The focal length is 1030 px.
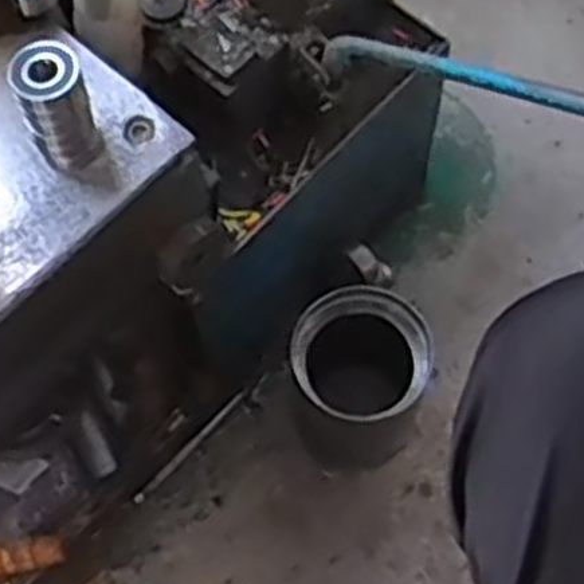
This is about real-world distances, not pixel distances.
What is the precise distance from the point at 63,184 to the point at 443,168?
1.965ft

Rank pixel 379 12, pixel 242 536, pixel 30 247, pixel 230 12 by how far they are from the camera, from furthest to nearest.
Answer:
pixel 242 536 → pixel 379 12 → pixel 230 12 → pixel 30 247

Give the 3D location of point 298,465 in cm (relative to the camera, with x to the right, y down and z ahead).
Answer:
(0.7, 17.2, 102.0)

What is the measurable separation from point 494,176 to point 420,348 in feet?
1.05

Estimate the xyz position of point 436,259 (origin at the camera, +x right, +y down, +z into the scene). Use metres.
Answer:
(0.158, -0.035, 1.108)

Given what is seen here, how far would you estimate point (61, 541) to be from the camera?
0.98 meters

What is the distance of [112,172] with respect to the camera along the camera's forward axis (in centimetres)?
63.4

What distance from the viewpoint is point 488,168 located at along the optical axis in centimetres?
114.4

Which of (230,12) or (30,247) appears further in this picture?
(230,12)

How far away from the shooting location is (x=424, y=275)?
3.618 feet

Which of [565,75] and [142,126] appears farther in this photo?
[565,75]

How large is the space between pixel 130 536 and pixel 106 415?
0.12m

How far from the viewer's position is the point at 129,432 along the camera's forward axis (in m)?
1.00

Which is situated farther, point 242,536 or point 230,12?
point 242,536

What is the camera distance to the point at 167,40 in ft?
2.56

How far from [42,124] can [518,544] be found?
35.8 centimetres

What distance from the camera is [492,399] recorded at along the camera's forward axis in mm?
568

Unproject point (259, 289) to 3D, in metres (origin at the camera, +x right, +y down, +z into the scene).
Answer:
(-0.028, -0.003, 0.905)

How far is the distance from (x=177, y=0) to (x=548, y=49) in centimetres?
59.8

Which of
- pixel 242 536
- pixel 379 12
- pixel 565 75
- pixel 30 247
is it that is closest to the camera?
pixel 30 247

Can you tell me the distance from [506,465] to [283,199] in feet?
1.15

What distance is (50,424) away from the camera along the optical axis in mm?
954

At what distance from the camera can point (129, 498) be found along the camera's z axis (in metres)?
1.00
